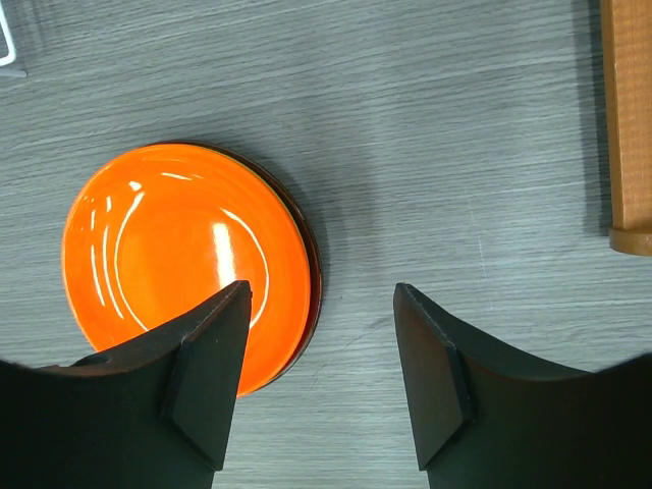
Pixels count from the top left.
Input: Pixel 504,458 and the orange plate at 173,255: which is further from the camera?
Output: The orange plate at 173,255.
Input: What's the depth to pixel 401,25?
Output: Around 8.2 inches.
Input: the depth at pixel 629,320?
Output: Around 8.6 inches.
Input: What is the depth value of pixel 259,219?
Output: Around 8.5 inches.
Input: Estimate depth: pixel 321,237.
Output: Around 9.3 inches.
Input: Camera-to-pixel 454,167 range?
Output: Around 8.6 inches.
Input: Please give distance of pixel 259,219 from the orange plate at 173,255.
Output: Around 2.5 inches.
